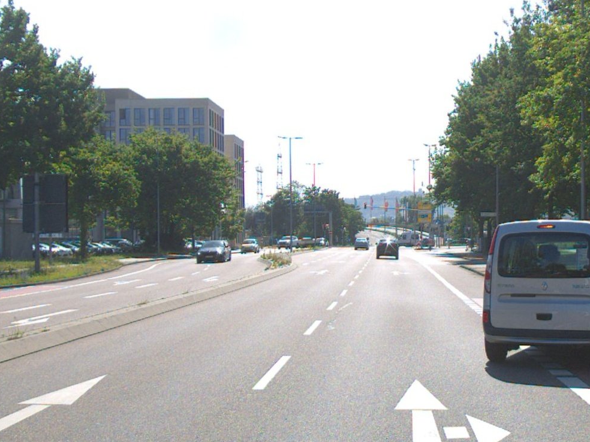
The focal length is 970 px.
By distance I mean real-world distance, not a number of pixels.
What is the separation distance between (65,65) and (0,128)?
4665mm

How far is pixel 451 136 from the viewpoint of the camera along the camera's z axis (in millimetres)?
76578

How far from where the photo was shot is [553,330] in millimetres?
11528

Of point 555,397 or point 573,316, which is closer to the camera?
point 555,397

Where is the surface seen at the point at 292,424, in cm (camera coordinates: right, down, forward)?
(-1, 163, 813)

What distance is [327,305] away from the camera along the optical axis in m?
23.5

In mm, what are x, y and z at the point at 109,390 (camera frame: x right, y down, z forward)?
(-1857, 1631, 10020)

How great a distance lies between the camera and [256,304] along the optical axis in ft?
77.3

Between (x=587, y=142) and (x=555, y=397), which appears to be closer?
(x=555, y=397)

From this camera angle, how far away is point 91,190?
71186mm

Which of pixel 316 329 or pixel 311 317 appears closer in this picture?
pixel 316 329

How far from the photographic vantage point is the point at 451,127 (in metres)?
76.5

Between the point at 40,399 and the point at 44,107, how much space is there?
137ft

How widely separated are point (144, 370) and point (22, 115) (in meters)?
38.6

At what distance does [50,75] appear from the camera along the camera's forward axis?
164 ft

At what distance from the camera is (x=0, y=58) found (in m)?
49.2

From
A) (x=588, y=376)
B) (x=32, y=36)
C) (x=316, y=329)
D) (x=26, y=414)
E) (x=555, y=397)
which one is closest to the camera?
(x=26, y=414)

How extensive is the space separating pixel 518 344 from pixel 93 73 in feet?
143

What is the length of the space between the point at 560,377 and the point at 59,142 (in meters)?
42.2

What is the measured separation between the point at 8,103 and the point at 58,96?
3260 millimetres

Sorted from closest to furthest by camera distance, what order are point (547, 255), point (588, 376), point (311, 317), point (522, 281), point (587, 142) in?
point (588, 376), point (522, 281), point (547, 255), point (311, 317), point (587, 142)

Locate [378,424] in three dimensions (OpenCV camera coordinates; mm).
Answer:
(705, 1647, 8160)

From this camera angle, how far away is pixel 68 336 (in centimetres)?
1482
